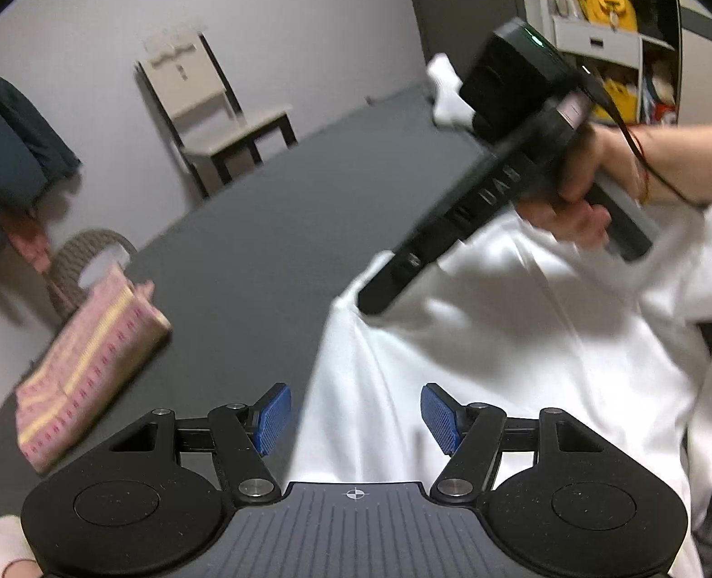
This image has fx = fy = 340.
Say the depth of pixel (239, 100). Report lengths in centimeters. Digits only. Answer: 146.7
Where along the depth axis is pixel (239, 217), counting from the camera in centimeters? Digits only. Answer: 50.1
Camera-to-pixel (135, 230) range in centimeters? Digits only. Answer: 137.5
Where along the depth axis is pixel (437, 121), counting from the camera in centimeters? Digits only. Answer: 59.3
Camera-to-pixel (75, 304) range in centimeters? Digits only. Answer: 105.3
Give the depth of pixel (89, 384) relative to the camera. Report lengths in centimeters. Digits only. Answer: 27.5
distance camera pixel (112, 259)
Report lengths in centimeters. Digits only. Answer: 106.8
